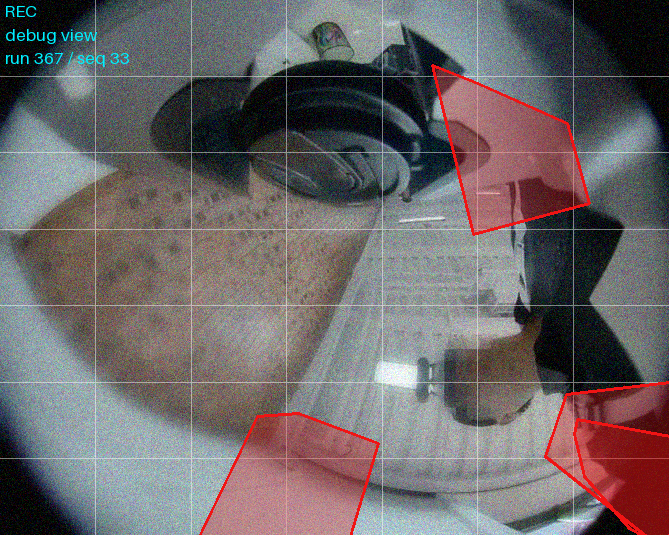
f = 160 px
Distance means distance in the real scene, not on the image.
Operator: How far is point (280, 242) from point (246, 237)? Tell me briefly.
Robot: Straight-line distance, point (280, 242) to point (246, 237): 26.6 cm.
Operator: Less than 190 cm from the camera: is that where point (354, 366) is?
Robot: yes
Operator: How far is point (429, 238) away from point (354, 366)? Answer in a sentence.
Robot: As the crow flies, point (429, 238) to point (354, 366) is 315.7 cm.
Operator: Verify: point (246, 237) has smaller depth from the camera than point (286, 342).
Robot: yes
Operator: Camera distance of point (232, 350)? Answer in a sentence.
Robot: The distance between the camera and point (232, 350) comes out to 70.0 cm.
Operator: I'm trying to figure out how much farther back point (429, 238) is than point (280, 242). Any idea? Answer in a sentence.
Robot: Relative to point (280, 242), point (429, 238) is further back by 218.4 cm.
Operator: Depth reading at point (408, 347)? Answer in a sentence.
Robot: The distance between the camera and point (408, 347) comes out to 162.0 cm.
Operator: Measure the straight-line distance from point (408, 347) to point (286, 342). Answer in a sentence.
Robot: distance from point (408, 347) to point (286, 342) is roughly 137.2 cm
